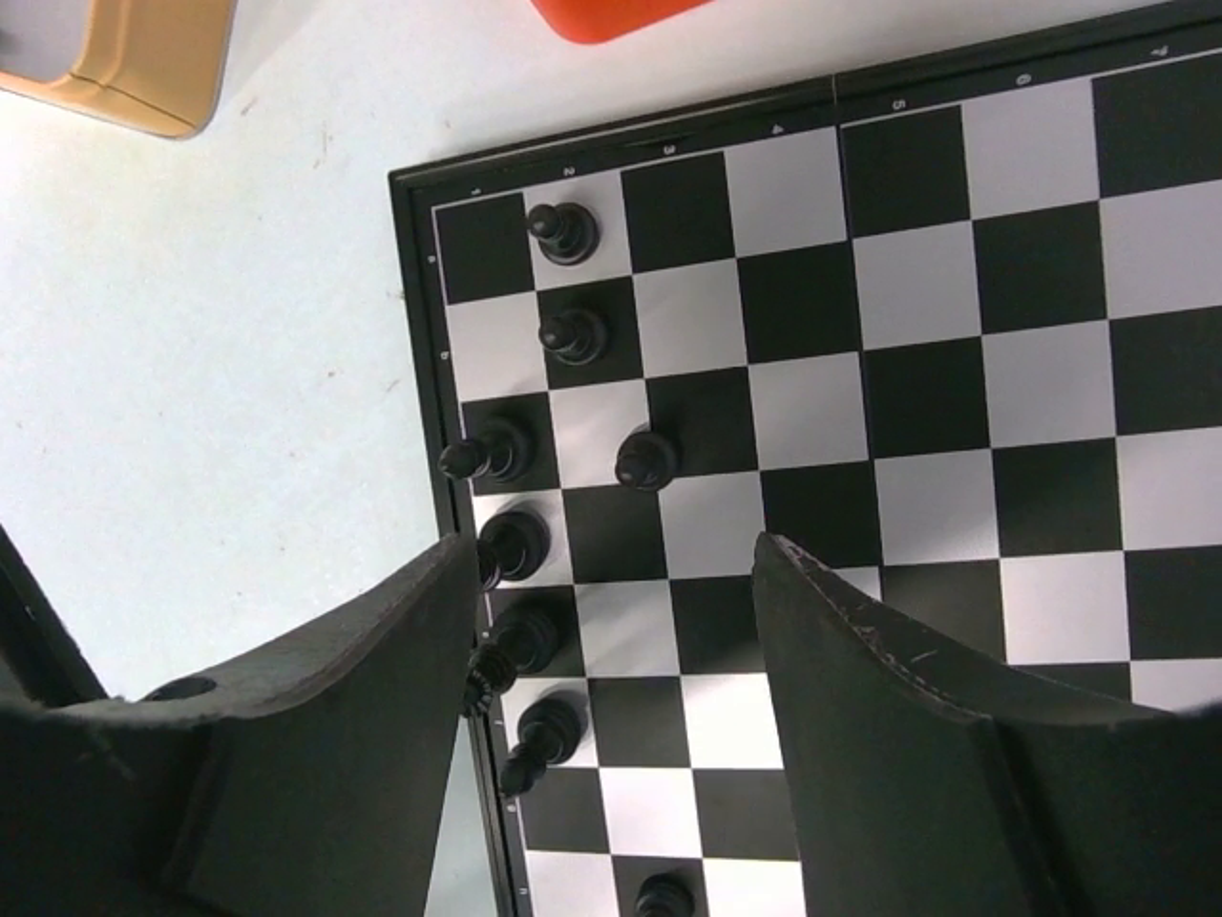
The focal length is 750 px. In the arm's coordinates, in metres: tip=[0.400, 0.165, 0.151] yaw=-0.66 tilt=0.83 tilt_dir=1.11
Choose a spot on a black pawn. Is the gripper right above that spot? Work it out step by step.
Black pawn: at (646, 463)
Spot straight below the gripper: (686, 487)
Gap right in the picture ≈ -0.012 m
Gap up in the picture ≈ 0.009 m
Picture right, in the arm's axes = (cos(yaw), sin(yaw)) = (cos(-0.66), sin(-0.66)) = (0.790, -0.613)
Picture up, in the arm's axes = (-sin(yaw), cos(yaw)) = (0.613, 0.790)
Move = gap right × picture right + gap up × picture up = -0.012 × (0.790, -0.613) + 0.009 × (0.613, 0.790) = (-0.004, 0.014) m
Goal = tip + move = (0.400, 0.165) + (-0.004, 0.014) = (0.396, 0.179) m
Distance to move = √((-0.004)² + 0.014²) = 0.015 m
Lined up (within 0.02 m)? 0.015 < 0.02, so yes
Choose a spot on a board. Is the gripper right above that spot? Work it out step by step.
Board: at (909, 297)
Spot straight below the gripper: (686, 487)
Gap right in the picture ≈ 0.072 m
Gap up in the picture ≈ 0.061 m
Picture right, in the arm's axes = (cos(yaw), sin(yaw)) = (cos(-0.66), sin(-0.66)) = (0.790, -0.613)
Picture up, in the arm's axes = (-sin(yaw), cos(yaw)) = (0.613, 0.790)
Move = gap right × picture right + gap up × picture up = 0.072 × (0.790, -0.613) + 0.061 × (0.613, 0.790) = (0.094, 0.004) m
Goal = tip + move = (0.400, 0.165) + (0.094, 0.004) = (0.494, 0.169) m
Distance to move = √(0.094² + 0.004²) = 0.094 m
Lined up (within 0.02 m)? 0.094 ≥ 0.02, so no
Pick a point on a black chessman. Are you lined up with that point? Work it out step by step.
Black chessman: at (566, 228)
Spot straight below the gripper: (686, 487)
Gap right in the picture ≈ -0.036 m
Gap up in the picture ≈ 0.086 m
Picture right, in the arm's axes = (cos(yaw), sin(yaw)) = (cos(-0.66), sin(-0.66)) = (0.790, -0.613)
Picture up, in the arm's axes = (-sin(yaw), cos(yaw)) = (0.613, 0.790)
Move = gap right × picture right + gap up × picture up = -0.036 × (0.790, -0.613) + 0.086 × (0.613, 0.790) = (0.024, 0.090) m
Goal = tip + move = (0.400, 0.165) + (0.024, 0.090) = (0.424, 0.255) m
Distance to move = √(0.024² + 0.090²) = 0.093 m
Lined up (within 0.02 m)? 0.093 ≥ 0.02, so no
